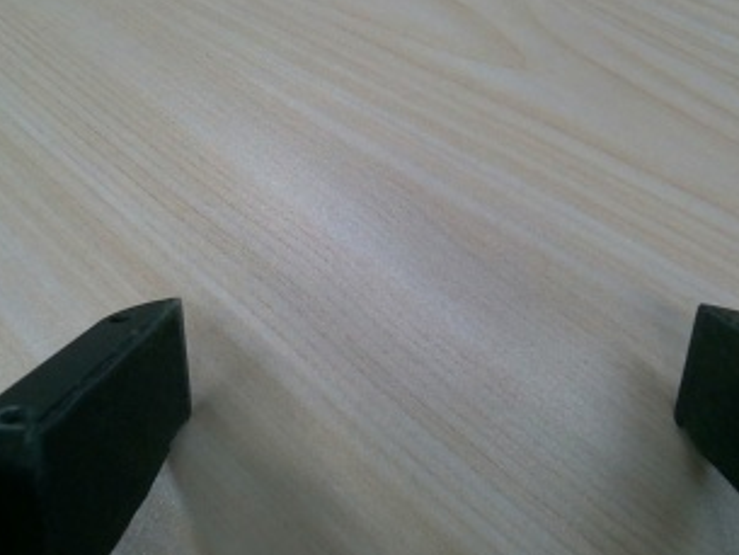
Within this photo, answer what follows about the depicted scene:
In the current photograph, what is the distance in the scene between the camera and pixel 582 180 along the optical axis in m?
0.122

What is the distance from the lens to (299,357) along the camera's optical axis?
10.3 centimetres

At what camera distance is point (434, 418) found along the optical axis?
0.318ft

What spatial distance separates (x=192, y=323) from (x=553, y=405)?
0.237ft

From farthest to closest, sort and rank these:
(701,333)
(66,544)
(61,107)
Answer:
(61,107) → (701,333) → (66,544)

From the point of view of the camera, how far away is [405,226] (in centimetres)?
11.7

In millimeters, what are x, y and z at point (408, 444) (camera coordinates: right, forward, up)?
(7, 95, -30)

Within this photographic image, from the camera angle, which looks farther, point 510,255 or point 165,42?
point 165,42

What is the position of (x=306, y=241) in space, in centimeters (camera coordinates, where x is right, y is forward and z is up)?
(-1.4, 11.6, 0.8)

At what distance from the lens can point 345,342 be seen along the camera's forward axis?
104 millimetres

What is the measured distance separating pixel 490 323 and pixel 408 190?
0.121 ft

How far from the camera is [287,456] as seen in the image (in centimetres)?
9.4

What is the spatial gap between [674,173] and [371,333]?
3.24 inches

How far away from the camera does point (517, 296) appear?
0.356 feet

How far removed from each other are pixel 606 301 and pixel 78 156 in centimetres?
12.6

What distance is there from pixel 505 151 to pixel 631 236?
0.035 m

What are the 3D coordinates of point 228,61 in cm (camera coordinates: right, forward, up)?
(-3.8, 14.3, 5.8)

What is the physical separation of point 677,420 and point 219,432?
84mm

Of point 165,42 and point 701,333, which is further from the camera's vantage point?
point 165,42

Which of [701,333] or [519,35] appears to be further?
[519,35]

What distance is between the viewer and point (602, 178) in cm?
12.3

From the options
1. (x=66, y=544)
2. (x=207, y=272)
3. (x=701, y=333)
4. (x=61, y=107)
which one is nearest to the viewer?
(x=66, y=544)

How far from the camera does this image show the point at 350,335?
105mm
